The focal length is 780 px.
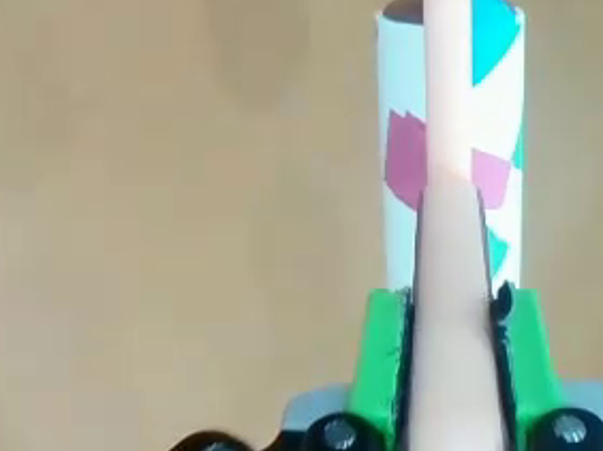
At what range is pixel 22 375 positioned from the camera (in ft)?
1.110

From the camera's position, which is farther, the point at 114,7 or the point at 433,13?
the point at 114,7

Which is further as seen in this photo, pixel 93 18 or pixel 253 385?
pixel 253 385

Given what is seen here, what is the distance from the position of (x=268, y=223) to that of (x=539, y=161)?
189 mm

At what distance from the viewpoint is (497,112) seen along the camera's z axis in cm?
18.2

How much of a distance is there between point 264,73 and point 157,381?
158mm

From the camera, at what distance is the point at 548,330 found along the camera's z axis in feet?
1.679

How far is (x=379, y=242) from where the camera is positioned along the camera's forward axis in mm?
419

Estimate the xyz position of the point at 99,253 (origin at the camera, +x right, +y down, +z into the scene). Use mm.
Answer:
(-92, 14, 344)

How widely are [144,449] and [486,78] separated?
0.280 metres

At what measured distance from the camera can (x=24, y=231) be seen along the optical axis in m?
0.324

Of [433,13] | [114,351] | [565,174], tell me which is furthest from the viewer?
[565,174]

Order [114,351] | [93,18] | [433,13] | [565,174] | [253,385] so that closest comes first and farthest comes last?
[433,13], [93,18], [114,351], [253,385], [565,174]

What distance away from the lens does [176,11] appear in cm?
33.2

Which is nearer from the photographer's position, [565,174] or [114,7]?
[114,7]

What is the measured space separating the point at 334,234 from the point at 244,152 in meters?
0.069

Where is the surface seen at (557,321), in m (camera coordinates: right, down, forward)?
(0.174, 0.069, 0.512)

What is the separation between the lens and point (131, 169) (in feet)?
1.121

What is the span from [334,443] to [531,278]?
0.401m

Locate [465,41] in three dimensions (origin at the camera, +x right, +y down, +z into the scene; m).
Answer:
(0.036, -0.040, 0.165)

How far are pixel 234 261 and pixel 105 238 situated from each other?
0.217 ft

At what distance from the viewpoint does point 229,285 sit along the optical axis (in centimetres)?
38.1

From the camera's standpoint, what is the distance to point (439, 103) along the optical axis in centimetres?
16.6
